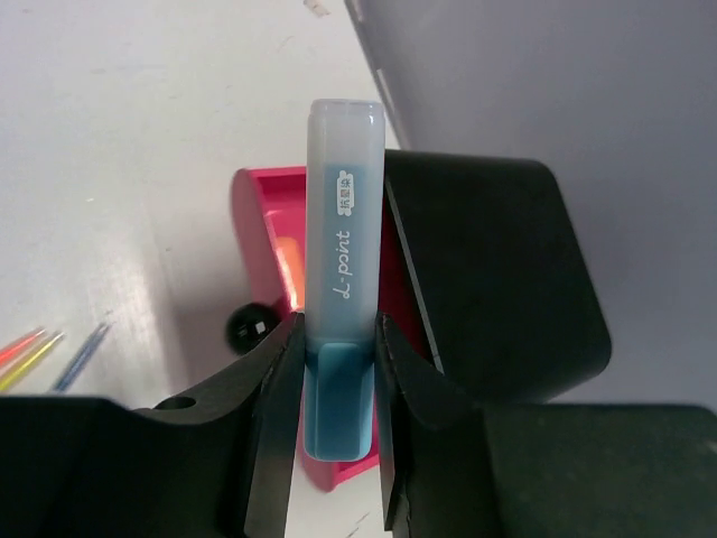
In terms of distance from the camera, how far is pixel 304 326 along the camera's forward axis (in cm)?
13.4

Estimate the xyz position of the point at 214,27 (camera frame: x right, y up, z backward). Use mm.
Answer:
(-149, 256, -448)

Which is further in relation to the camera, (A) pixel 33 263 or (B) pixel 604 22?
(B) pixel 604 22

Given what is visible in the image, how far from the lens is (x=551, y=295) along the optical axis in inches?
12.50

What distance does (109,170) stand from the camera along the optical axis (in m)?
0.35

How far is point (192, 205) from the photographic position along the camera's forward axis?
38.3 cm

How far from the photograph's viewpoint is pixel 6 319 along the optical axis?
0.953 ft

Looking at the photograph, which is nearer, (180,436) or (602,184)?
(180,436)

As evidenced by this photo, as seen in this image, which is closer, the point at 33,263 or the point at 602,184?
the point at 33,263

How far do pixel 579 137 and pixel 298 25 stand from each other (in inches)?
13.42

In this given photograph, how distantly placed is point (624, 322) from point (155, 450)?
1.485 feet

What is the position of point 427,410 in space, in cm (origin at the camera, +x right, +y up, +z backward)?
(1.1, -2.2, -7.3)

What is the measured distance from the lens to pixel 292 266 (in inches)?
10.00

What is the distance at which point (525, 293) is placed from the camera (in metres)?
0.30

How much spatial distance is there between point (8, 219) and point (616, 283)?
1.639 ft

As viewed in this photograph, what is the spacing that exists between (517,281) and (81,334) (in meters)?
0.31

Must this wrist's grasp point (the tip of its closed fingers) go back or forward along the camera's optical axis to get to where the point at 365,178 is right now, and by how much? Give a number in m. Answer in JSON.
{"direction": "back", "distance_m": 0.024}

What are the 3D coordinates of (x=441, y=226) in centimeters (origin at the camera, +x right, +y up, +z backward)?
(5.2, 3.0, -27.5)

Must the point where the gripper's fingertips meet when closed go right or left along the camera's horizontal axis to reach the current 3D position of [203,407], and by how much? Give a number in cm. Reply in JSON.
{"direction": "left", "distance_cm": 2.0}

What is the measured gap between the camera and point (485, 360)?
10.31 inches

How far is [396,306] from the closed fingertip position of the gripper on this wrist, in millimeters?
118

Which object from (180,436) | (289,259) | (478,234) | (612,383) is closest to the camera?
(180,436)

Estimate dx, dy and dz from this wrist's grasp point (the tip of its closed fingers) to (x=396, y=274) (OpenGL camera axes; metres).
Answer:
(0.028, 0.018, -0.110)

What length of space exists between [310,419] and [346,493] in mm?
290

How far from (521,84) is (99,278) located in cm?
41.9

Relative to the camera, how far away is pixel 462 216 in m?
0.29

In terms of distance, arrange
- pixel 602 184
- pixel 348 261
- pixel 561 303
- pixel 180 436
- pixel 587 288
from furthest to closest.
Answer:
pixel 602 184, pixel 587 288, pixel 561 303, pixel 348 261, pixel 180 436
